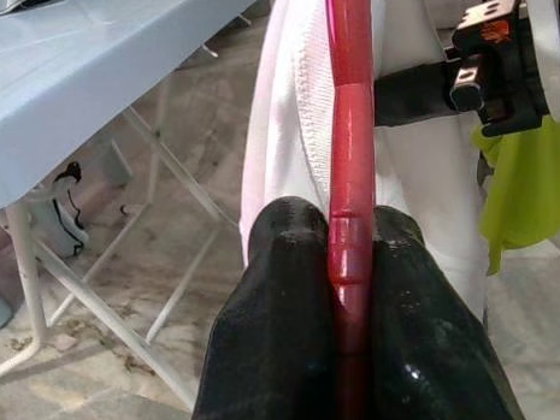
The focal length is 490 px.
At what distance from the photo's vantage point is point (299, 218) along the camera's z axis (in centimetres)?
8.2

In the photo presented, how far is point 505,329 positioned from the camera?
3.124 feet

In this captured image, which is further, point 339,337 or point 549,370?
point 549,370

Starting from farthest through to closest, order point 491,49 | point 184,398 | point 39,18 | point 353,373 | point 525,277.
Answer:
point 525,277
point 184,398
point 39,18
point 491,49
point 353,373

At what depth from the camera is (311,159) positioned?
4.16 inches

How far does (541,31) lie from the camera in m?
0.195

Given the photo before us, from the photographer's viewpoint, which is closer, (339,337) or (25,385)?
(339,337)

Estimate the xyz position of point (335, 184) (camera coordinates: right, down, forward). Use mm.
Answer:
(8, -4, 74)

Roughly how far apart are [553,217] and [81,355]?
0.973m

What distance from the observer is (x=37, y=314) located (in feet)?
2.834

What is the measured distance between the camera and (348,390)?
65 millimetres

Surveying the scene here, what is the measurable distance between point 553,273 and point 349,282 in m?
1.134

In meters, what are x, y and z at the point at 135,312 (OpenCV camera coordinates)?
(-0.329, 0.233, 1.120)

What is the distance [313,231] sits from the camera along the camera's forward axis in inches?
3.09

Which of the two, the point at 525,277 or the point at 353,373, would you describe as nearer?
the point at 353,373

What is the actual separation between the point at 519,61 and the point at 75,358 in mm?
1073

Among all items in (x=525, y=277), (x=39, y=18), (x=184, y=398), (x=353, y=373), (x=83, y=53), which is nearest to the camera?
(x=353, y=373)

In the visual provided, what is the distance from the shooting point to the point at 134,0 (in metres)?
0.426

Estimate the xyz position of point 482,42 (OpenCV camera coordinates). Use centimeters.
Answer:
(9.1, -7.5, 21.0)

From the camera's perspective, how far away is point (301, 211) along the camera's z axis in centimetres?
8.5

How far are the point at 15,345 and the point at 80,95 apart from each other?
0.993m

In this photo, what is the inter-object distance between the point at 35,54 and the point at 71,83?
0.071 m

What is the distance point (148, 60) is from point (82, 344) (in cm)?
88.1
